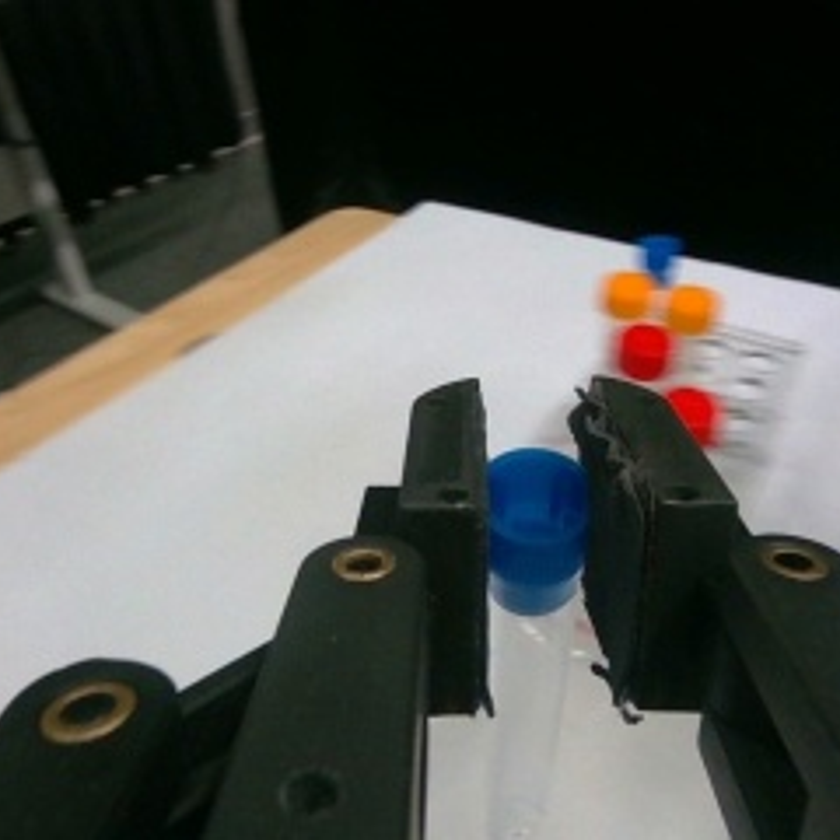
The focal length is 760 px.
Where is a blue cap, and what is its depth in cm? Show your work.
Pixel: (537, 481)
Edges: (537, 449), (537, 614)
Apparent span = 614 − 449 = 165 px
Physical span ≈ 2.1 cm
Distance = focal length × physical span ÷ apparent span = 760 × 2.1 ÷ 165 = 9.7 cm
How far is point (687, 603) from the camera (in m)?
0.072
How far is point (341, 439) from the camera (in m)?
0.422
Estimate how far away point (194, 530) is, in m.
0.370
